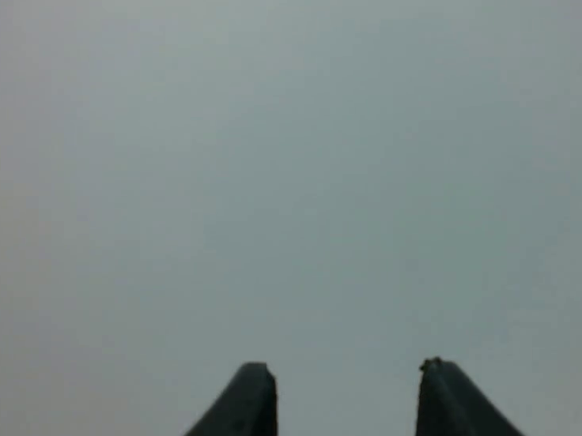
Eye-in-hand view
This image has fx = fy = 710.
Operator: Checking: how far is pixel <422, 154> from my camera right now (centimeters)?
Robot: The depth is 51.3 cm.
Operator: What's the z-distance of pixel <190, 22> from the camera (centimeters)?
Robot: 54.2 cm or so.
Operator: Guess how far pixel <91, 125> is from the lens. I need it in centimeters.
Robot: Estimated at 55.2 cm.
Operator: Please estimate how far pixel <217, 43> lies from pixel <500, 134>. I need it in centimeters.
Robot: It's about 21.8 cm.
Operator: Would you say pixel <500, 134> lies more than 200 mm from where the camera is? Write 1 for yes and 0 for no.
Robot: 1
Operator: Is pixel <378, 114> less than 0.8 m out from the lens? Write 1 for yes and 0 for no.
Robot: 1
